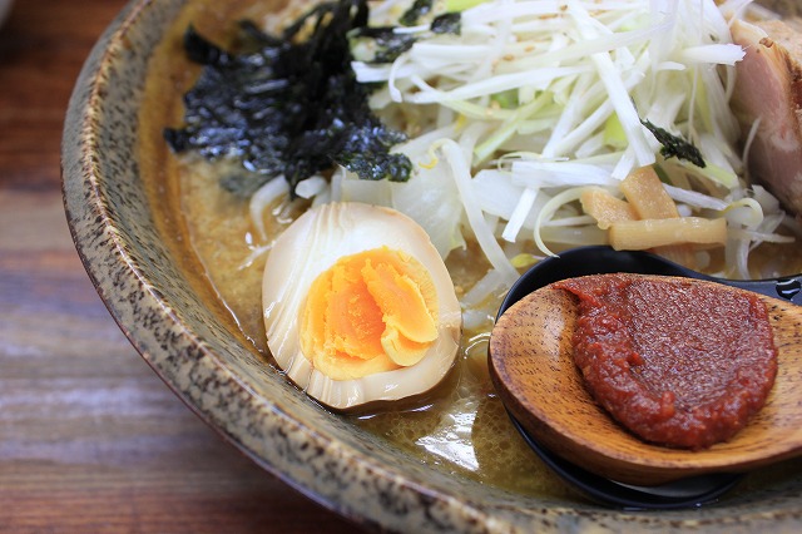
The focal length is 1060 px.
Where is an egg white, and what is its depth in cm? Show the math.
Pixel: (322, 255)
Endpoints: (302, 214), (407, 395)
Size in the image = √((407 - 302)² + (395 - 214)²) = 209 px
Real size ≈ 5.1 cm
Depth = focal length · real size / size in the image = 1060 · 5.1 / 209 = 25.9 cm
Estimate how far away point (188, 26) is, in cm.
32.1
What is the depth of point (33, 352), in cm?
30.1
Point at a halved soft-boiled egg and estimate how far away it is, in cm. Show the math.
Pixel: (360, 305)
Endpoints: (300, 217), (417, 392)
Size in the image = √((417 - 300)² + (392 - 217)²) = 211 px
Real size ≈ 5.0 cm
Depth = focal length · real size / size in the image = 1060 · 5.0 / 211 = 25.1 cm
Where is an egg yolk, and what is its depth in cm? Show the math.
Pixel: (369, 315)
Endpoints: (303, 354), (430, 277)
Size in the image = √((430 - 303)² + (354 - 277)²) = 149 px
Real size ≈ 3.4 cm
Depth = focal length · real size / size in the image = 1060 · 3.4 / 149 = 24.2 cm
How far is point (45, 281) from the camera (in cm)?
32.0
